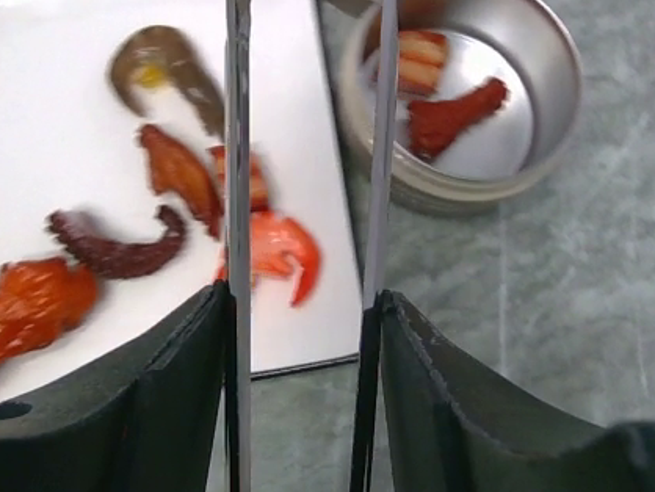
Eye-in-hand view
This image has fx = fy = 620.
Prompt: Suppose the robot wants the food at pixel x=39, y=300 to leave its view as fast as possible. Should it rotate the camera left or right? Return JSON.
Response: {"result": "right"}

Prompt: Which side of the gripper, left or right, faces away from the food at pixel x=39, y=300 in the camera image? Return JSON.
Response: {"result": "right"}

Prompt: To remove the part of the white plate at pixel x=11, y=130 from the shot by discarding one half, left or right, which half goes? Return JSON.
Response: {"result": "left"}

